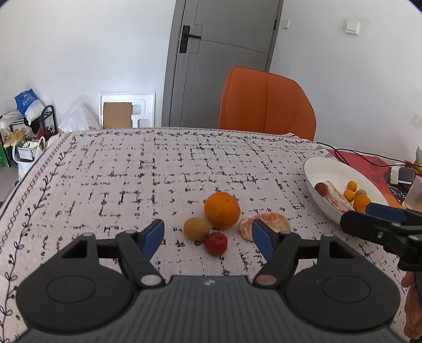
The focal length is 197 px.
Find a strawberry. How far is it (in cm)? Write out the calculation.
Pixel: (215, 243)
Edges: (203, 244), (227, 244)
Apparent size = 227 - 203 = 24 px
Actual size ≈ 2.5 cm
Depth = focal length × actual size / apparent size = 197 × 2.5 / 24 = 20.5 cm
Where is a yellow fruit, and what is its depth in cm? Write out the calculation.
Pixel: (196, 228)
Edges: (187, 220), (204, 237)
Apparent size = √((204 - 187)² + (237 - 220)²) = 24 px
Actual size ≈ 2.5 cm
Depth = focal length × actual size / apparent size = 197 × 2.5 / 24 = 20.5 cm
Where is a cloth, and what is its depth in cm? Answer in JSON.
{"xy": [132, 169], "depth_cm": 28.7}
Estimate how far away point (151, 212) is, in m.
0.221
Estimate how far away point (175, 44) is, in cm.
124.4
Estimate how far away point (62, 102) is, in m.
1.239
